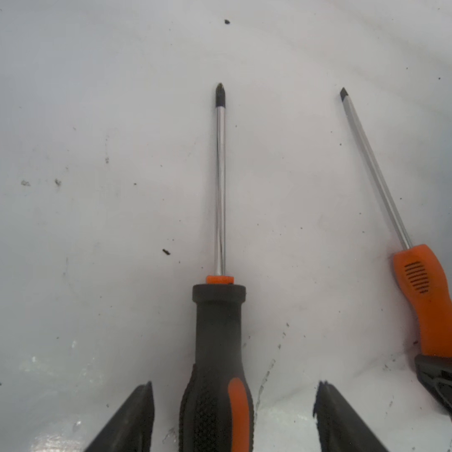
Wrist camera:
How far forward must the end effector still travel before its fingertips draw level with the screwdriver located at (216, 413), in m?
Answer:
0.010 m.
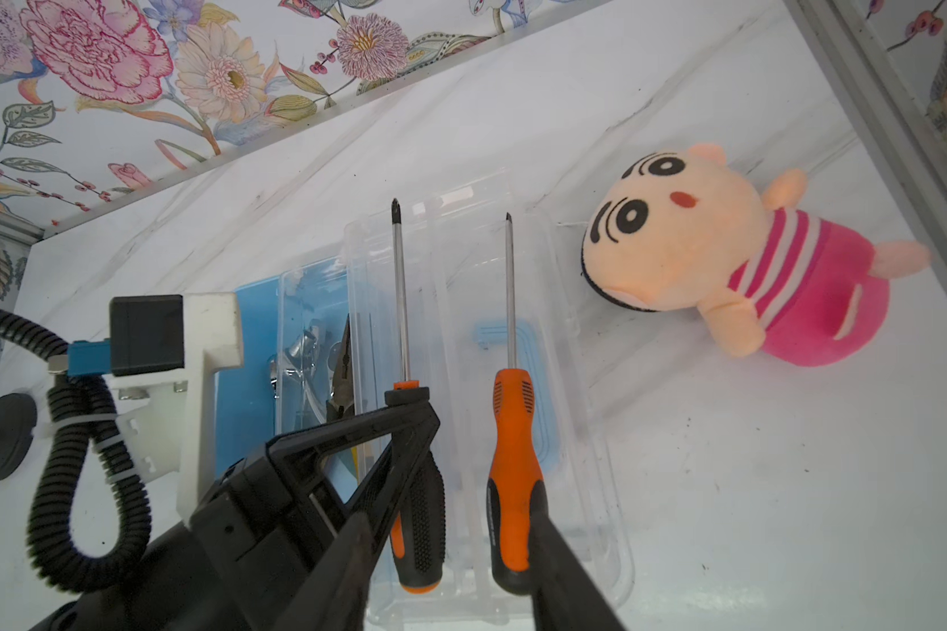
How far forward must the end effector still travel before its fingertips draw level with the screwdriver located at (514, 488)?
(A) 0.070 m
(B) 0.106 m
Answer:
(A) 0.070 m
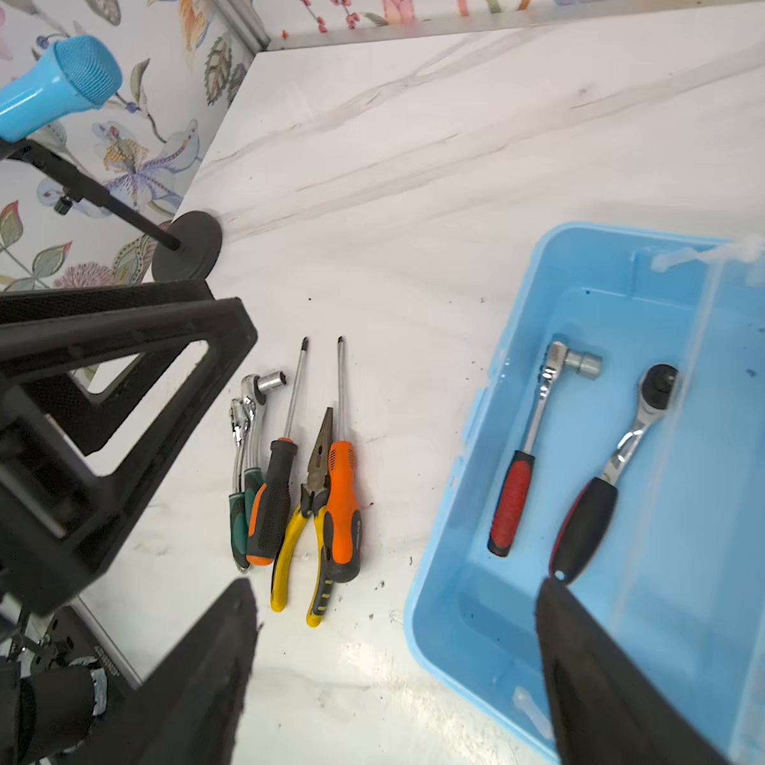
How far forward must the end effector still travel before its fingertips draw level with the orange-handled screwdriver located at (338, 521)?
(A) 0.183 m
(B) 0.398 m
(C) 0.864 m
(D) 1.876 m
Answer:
(A) 0.183 m
